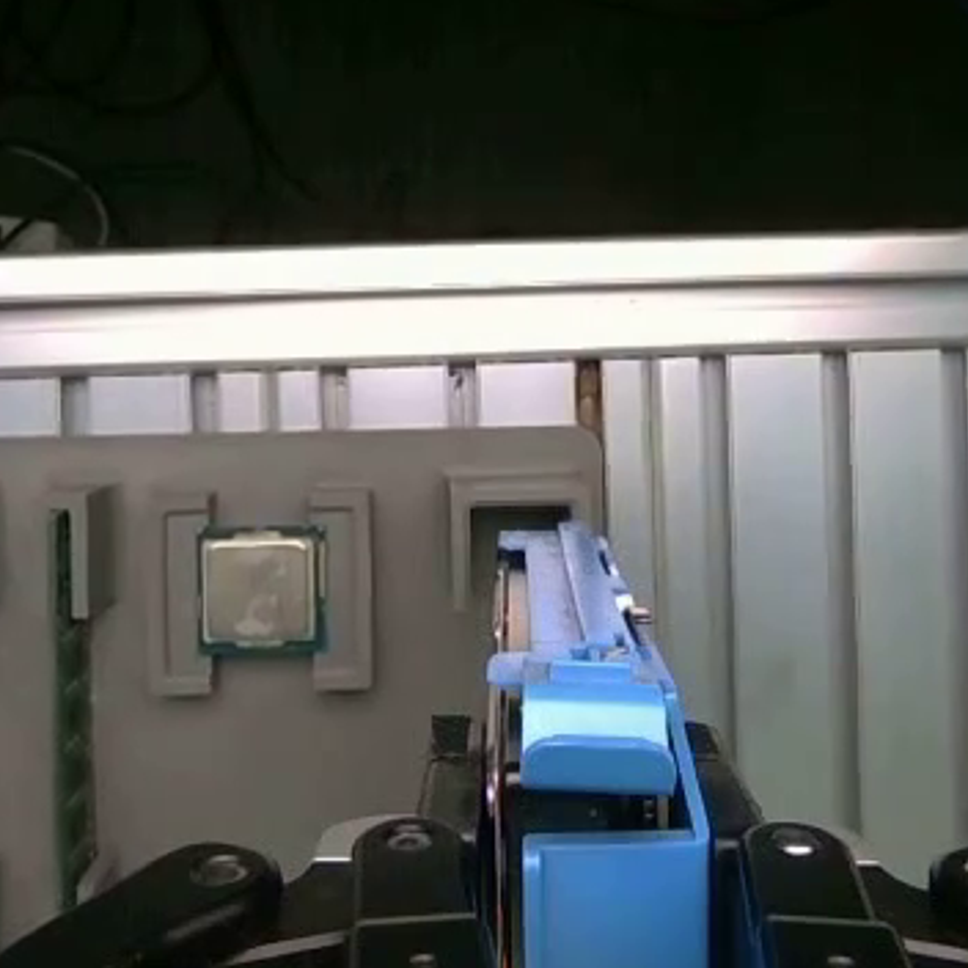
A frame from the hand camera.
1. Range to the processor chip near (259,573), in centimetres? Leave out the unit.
31.7
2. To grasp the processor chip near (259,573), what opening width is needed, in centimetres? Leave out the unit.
3.4
